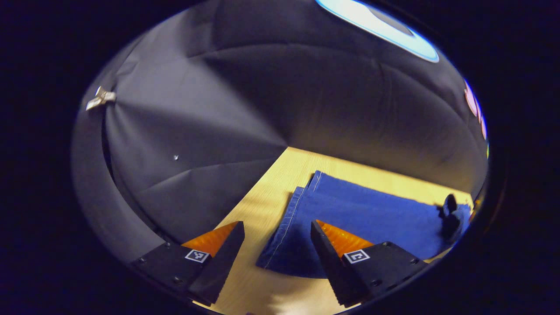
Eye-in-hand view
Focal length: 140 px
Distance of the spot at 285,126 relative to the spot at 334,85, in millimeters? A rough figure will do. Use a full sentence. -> Between the spot at 334,85 and the spot at 285,126, the distance is 165mm.
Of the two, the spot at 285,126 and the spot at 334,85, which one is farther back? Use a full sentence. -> Of the two, the spot at 285,126 and the spot at 334,85, the farther is the spot at 285,126.
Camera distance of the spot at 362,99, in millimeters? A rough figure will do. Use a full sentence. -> In this image, the depth of the spot at 362,99 is roughly 217mm.
